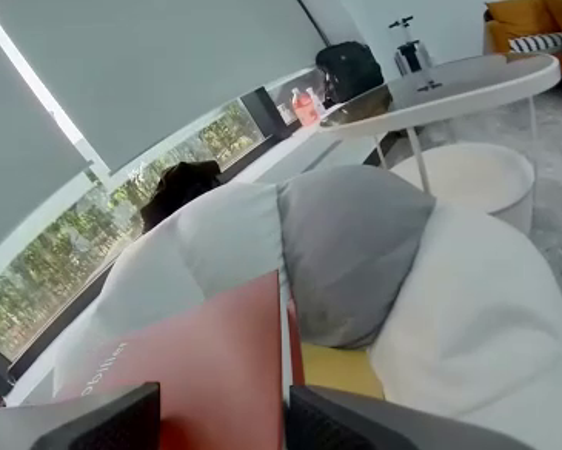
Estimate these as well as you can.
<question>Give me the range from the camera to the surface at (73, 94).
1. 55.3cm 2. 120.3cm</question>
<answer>1</answer>
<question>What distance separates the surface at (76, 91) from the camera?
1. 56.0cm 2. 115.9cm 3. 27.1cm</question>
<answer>1</answer>
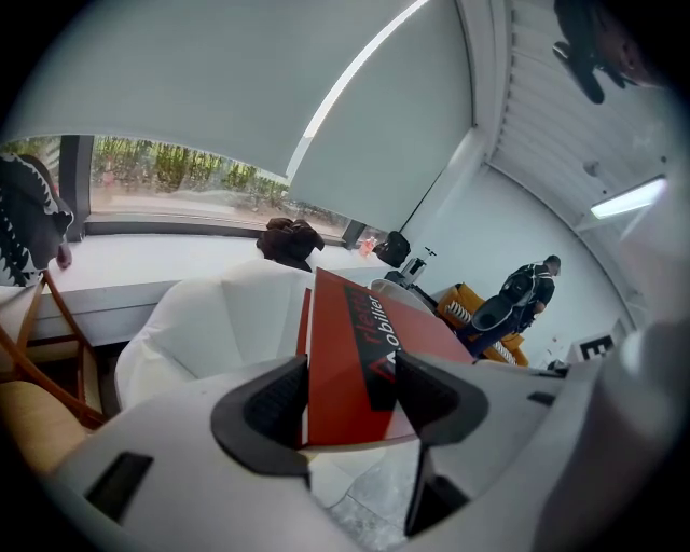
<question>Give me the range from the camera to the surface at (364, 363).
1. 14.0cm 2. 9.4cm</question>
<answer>2</answer>
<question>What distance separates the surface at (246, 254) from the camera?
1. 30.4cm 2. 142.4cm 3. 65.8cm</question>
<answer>3</answer>
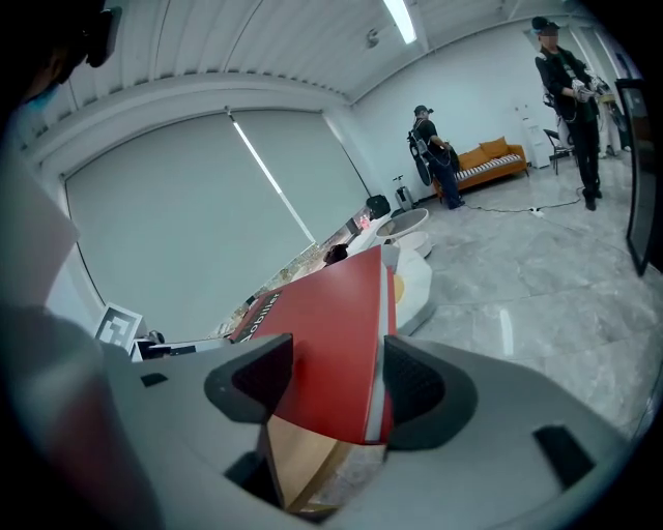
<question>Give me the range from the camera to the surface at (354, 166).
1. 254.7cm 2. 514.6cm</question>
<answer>1</answer>
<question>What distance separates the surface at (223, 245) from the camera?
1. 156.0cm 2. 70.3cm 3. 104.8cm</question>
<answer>3</answer>
